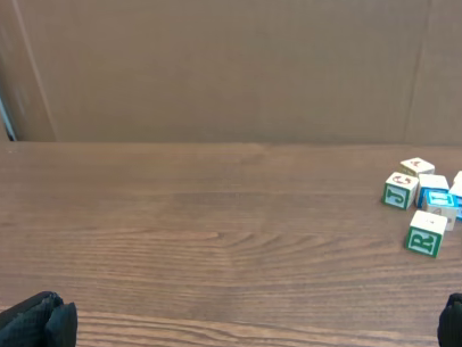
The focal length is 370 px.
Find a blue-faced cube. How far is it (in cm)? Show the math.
Location: (440, 204)
Opposite edges: (424, 205), (456, 214)
Apparent size = sqrt((456 - 424)**2 + (214 - 205)**2) = 33 px
True size ~ 3.3 cm
Distance from the camera = focal length * true size / apparent size = 370 * 3.3 / 33 = 37.0 cm
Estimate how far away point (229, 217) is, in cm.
43.6
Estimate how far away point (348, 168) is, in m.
0.528
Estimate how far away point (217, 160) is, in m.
0.574
